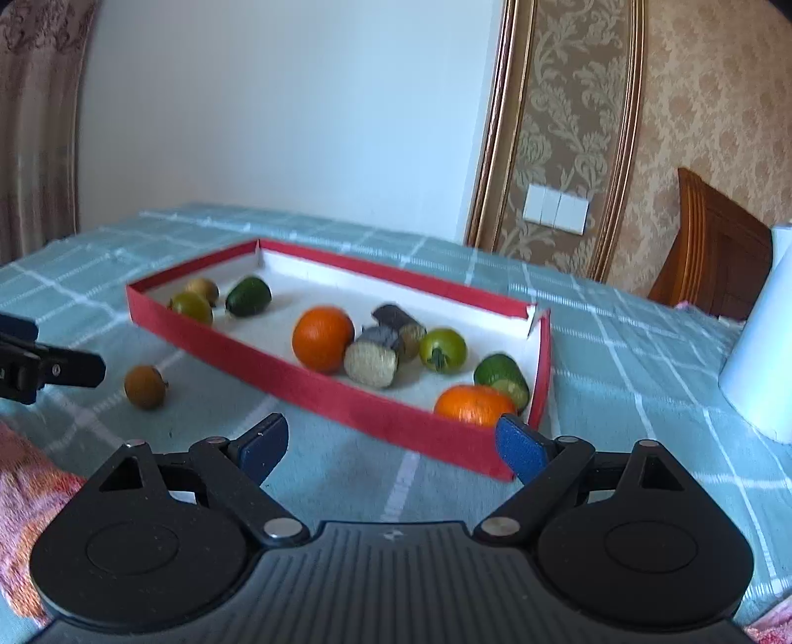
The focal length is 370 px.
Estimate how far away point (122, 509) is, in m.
0.049
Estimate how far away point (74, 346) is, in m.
0.214
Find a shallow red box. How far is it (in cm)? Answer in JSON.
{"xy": [307, 384], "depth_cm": 19.6}
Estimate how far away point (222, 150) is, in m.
0.823
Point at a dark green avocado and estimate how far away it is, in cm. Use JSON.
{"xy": [249, 296], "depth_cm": 28.7}
